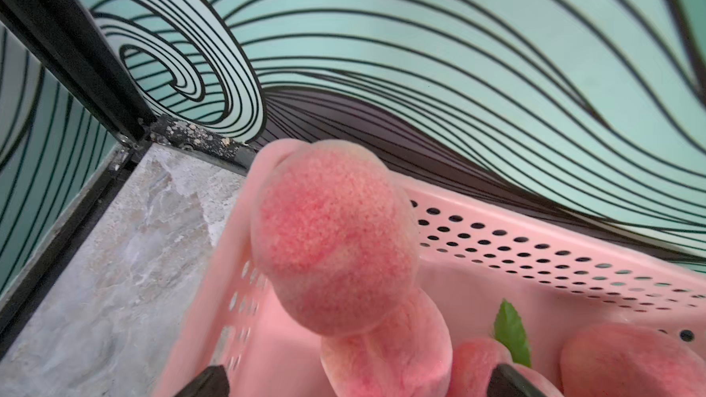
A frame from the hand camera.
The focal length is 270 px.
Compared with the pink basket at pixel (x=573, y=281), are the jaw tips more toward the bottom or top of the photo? Bottom.
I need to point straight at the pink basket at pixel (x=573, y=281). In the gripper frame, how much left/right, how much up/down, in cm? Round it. 16 cm to the right, 4 cm down.
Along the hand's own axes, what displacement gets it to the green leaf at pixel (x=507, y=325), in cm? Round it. 10 cm to the right, 5 cm down, 7 cm forward.
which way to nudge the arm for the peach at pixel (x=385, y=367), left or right Right.
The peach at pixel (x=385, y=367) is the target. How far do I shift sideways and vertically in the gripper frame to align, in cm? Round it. 1 cm to the right, 3 cm down.
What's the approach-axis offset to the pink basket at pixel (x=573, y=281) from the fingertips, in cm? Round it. 10 cm.
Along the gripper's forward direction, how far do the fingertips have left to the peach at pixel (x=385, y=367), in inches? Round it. 1 in.
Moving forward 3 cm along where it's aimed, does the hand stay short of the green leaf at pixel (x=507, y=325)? Yep.
